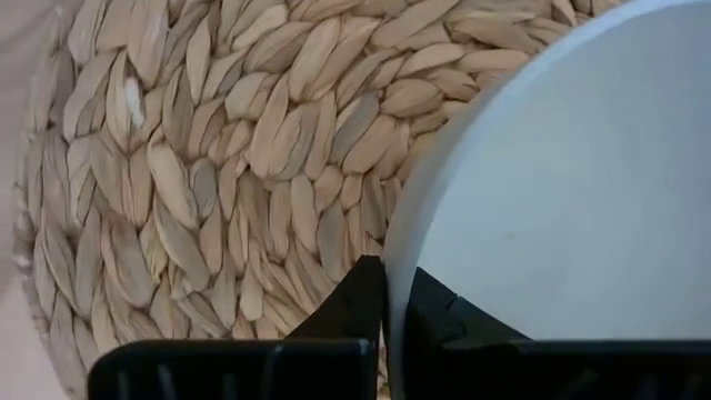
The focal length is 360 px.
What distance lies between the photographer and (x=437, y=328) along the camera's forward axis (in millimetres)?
63

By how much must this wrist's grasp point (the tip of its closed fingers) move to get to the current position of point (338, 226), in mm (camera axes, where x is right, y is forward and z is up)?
(-17, 47, 8)

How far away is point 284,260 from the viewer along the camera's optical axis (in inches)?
6.10

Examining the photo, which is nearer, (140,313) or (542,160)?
(542,160)

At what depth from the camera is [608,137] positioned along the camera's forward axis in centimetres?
11.0

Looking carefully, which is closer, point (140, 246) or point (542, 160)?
point (542, 160)

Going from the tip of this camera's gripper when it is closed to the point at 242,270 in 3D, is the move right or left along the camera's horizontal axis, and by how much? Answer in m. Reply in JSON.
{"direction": "left", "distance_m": 0.057}

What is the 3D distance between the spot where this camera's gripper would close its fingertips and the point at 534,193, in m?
0.051

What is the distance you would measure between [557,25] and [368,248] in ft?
0.437

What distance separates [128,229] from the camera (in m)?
0.143

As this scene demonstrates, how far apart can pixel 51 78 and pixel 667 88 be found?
210 mm

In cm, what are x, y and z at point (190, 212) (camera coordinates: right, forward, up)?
(-6.6, 14.6, -0.4)

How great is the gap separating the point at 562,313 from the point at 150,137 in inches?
6.57

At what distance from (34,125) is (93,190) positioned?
0.033 metres

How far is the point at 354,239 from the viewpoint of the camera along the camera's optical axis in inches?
6.23

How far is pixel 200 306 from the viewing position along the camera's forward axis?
151mm

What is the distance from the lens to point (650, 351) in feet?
0.116

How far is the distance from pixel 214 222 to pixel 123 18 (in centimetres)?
8.5

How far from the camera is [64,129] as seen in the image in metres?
0.136

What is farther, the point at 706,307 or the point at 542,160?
the point at 706,307

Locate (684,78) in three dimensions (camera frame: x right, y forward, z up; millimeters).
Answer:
(96, 103, 36)

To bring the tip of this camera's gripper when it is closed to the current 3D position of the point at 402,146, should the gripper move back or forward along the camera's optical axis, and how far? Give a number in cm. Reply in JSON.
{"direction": "forward", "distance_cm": 4.8}

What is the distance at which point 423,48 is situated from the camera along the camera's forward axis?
0.154 m

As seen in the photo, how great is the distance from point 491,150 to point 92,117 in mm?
145

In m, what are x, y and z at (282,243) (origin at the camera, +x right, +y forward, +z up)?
(-0.030, 0.154, -0.017)
